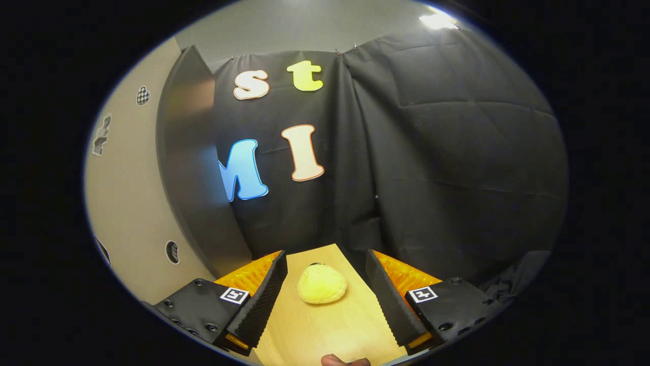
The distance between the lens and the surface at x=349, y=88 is 29.6 in.
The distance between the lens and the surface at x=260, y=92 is 25.3 in.
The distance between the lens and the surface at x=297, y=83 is 28.0 in.
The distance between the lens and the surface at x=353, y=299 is 16.4 in.
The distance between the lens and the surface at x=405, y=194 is 26.1 in.
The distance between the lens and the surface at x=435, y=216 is 22.2 in.
